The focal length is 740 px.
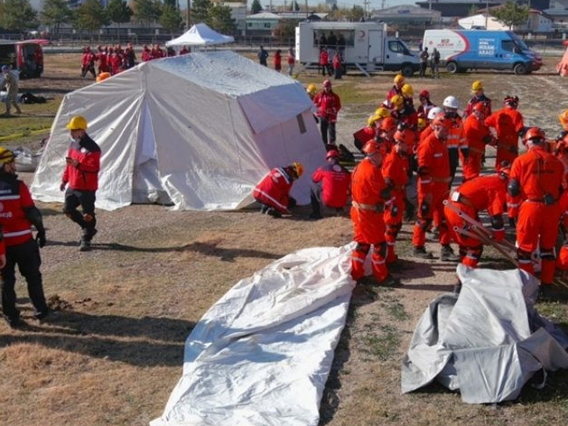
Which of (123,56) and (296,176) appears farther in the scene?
(123,56)

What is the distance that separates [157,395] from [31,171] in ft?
31.1

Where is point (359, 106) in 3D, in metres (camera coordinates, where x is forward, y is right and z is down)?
(23.73, 2.47, -3.45)

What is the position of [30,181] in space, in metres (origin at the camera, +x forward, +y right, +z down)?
(13.39, -4.55, -0.56)

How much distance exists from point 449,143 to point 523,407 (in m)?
5.41

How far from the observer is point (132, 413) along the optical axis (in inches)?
219

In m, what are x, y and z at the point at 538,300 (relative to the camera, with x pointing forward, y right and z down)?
(7.41, 2.59, 0.88)

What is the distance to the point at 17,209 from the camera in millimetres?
7059

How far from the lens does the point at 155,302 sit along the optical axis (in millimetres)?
7806

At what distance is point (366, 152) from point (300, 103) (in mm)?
5532

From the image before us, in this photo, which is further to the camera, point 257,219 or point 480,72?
point 480,72

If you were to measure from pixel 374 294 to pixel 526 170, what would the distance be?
202 cm

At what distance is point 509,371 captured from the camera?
5473 mm

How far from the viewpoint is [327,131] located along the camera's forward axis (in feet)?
53.0

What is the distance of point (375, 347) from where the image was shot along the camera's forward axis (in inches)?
256

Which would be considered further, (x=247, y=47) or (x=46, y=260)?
(x=247, y=47)

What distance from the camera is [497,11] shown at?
2878 inches

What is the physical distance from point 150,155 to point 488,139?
5361 mm

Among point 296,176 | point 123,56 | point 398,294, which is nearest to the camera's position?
point 398,294

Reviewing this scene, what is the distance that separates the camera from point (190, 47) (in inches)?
1530

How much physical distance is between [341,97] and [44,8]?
58.8 metres

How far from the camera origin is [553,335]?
600 centimetres

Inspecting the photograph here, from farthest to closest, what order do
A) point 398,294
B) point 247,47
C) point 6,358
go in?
point 247,47 → point 398,294 → point 6,358
